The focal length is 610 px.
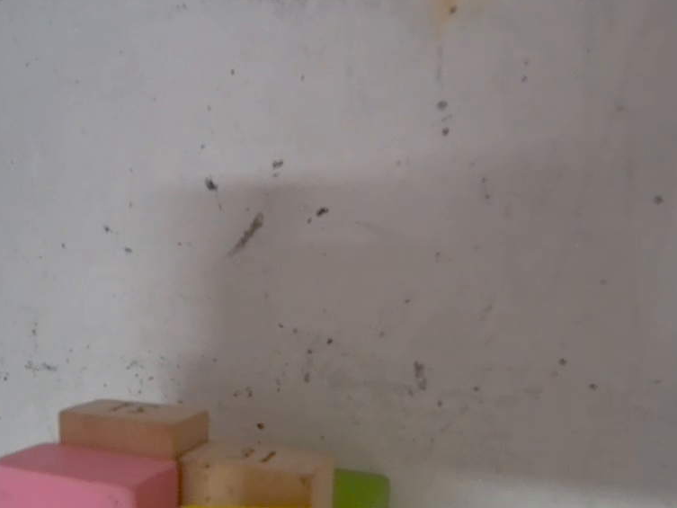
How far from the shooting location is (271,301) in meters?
0.140

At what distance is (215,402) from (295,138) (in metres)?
0.060

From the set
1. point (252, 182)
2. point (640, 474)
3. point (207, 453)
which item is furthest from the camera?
point (252, 182)

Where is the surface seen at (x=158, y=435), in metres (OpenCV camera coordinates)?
(-0.031, 0.029, 0.098)

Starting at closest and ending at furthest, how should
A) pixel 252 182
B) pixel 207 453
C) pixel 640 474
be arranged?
1. pixel 207 453
2. pixel 640 474
3. pixel 252 182

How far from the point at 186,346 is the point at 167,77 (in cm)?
5.9

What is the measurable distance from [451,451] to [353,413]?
0.023 m

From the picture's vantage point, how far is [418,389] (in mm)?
132

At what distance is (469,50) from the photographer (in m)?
0.133

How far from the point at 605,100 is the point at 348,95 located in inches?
1.93

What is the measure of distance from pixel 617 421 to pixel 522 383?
1.9 centimetres

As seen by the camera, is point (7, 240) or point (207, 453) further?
point (7, 240)

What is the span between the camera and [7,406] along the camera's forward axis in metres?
0.157

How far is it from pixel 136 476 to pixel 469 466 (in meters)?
0.074

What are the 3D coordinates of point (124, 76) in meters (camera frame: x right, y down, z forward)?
(-0.053, -0.039, 0.152)

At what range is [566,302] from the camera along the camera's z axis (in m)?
0.126

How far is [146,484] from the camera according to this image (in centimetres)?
8.6

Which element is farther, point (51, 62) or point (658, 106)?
point (51, 62)

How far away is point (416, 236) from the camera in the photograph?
0.134 meters

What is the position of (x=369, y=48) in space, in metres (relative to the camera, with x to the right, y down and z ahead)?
(0.005, -0.038, 0.138)

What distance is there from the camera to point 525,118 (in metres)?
0.130

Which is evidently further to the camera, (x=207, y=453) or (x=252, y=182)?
(x=252, y=182)

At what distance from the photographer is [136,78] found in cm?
15.1
